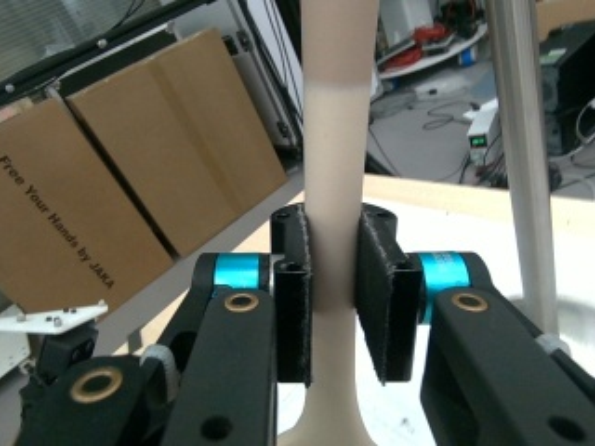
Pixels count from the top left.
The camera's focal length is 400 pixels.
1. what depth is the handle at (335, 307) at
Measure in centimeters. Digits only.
10
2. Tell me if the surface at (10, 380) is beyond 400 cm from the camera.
No
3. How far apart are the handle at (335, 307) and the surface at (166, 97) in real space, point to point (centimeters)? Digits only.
195
